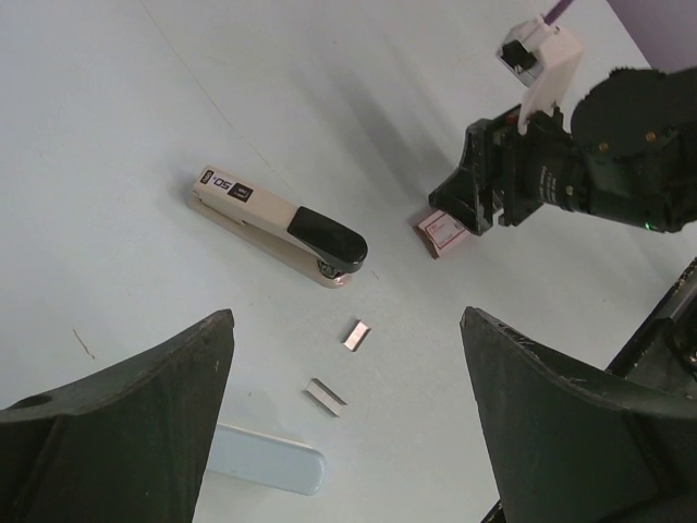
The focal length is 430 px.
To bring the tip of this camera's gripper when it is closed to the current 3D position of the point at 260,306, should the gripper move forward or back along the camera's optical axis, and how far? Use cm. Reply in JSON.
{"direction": "forward", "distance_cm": 19.6}

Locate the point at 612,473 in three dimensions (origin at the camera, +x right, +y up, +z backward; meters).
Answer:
(0.039, -0.031, -0.063)

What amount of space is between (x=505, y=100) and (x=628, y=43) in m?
0.32

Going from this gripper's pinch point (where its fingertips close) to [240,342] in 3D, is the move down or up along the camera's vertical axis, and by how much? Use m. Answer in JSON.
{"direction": "down", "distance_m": 0.043}

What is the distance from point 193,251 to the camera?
33.5 cm

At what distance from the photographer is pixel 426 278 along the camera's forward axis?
411 millimetres

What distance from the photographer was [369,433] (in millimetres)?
354

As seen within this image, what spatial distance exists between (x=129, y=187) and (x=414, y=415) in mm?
301

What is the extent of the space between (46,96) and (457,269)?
14.98 inches

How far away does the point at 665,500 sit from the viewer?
5.7 cm

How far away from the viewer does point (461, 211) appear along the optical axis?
1.307 feet

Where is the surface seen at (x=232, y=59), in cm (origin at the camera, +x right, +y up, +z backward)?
(-11.0, 19.0, -39.0)

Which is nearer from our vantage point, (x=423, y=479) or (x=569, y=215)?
(x=423, y=479)

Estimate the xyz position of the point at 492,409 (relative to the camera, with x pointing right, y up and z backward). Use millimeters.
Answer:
(38, -39, -115)

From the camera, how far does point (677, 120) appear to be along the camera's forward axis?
0.22 m

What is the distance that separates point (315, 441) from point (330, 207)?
0.20m

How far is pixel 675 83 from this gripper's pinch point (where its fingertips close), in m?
0.22

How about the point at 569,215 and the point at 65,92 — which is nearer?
the point at 65,92

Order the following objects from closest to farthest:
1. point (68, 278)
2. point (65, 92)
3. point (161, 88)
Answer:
1. point (68, 278)
2. point (65, 92)
3. point (161, 88)

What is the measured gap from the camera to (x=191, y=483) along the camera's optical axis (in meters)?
0.11

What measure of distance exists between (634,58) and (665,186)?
0.54 metres

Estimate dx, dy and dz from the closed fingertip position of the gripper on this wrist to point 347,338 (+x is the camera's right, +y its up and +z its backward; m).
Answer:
(-0.002, -0.045, -0.215)

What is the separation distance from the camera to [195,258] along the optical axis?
1.098ft

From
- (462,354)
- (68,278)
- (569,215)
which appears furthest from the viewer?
(569,215)

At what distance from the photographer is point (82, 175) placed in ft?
1.04

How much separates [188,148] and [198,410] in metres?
0.29

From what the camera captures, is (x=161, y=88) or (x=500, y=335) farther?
(x=161, y=88)
